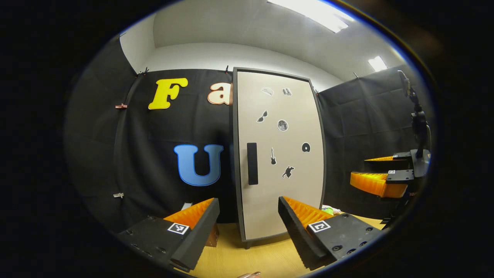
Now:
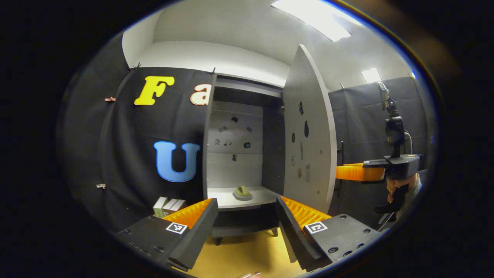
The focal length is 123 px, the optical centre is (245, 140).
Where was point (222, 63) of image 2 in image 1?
[234, 61]
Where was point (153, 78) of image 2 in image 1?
[165, 81]
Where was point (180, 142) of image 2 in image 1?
[202, 144]
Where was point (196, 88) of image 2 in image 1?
[212, 87]
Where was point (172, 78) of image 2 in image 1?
[185, 79]
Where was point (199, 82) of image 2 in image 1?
[214, 81]
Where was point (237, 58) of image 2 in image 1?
[248, 56]
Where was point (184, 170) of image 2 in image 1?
[208, 173]
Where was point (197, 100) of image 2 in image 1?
[215, 99]
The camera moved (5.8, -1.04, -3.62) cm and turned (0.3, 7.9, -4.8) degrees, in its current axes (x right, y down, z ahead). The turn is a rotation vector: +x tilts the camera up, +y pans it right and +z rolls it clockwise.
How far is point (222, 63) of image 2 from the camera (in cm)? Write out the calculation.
In image 1: (234, 61)
Lens distortion: too large to triangulate
Estimated depth ≈ 102.0 cm
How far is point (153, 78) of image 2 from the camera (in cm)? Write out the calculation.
In image 1: (165, 81)
Lens distortion: too large to triangulate
Estimated depth ≈ 64.0 cm
